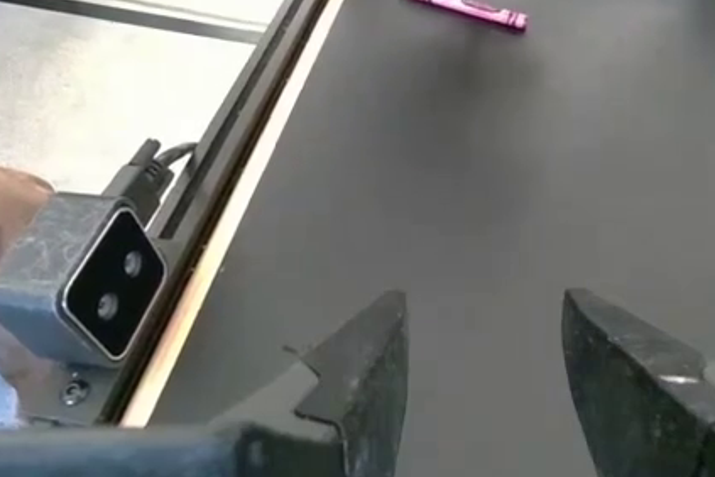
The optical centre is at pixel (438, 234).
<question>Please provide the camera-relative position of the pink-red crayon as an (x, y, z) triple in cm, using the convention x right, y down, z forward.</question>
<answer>(5.0, -14.3, 37.0)</answer>
